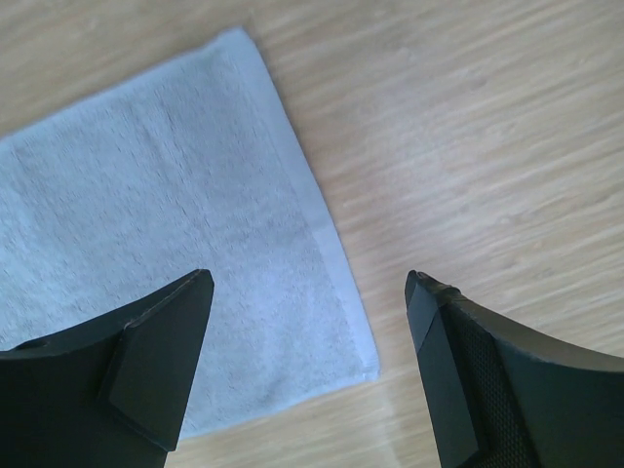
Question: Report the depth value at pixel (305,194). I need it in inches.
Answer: The camera is 9.7 inches from pixel (305,194).

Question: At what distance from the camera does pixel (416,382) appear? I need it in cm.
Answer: 29.7 centimetres or so.

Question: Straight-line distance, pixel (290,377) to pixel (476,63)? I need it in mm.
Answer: Straight line: 249 millimetres.

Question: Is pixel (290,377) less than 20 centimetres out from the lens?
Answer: nope

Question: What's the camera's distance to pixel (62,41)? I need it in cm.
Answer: About 21.4 centimetres.

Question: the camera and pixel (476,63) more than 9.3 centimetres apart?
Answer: yep

